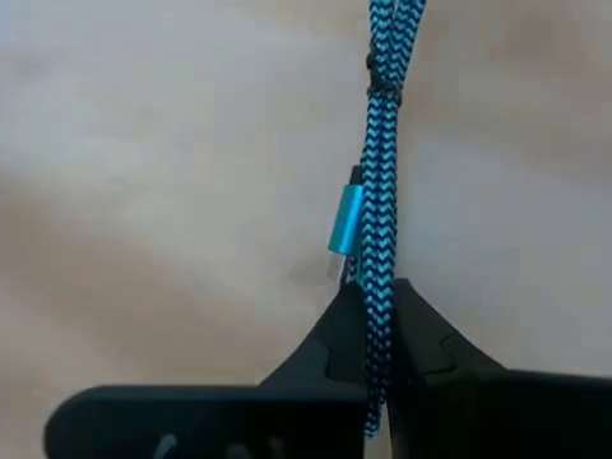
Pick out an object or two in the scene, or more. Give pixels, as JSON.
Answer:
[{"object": "blue metal plug", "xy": [347, 219]}, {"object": "teal braided USB-C cable", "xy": [383, 152]}]

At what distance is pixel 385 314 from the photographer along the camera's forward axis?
8.3cm

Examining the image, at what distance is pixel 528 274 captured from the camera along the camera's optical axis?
107 millimetres

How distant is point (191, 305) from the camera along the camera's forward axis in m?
0.134

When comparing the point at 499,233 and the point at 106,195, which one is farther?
the point at 106,195

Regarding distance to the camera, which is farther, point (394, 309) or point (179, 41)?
point (179, 41)

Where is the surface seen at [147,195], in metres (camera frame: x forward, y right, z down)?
(0.148, -0.057, -0.012)

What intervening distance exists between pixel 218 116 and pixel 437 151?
0.077 m

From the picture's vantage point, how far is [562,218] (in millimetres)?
107

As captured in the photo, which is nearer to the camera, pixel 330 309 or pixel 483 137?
pixel 330 309

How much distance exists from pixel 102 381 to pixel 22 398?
34 millimetres

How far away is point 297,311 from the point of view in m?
0.123

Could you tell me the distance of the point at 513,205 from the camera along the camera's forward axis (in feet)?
0.366

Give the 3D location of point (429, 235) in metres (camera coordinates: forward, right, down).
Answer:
(0.117, 0.035, 0.002)

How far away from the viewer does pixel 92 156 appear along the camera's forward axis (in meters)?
0.160

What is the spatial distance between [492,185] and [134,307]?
0.120 m

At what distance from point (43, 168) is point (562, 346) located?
0.621 feet

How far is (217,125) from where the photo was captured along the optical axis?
14.6 cm
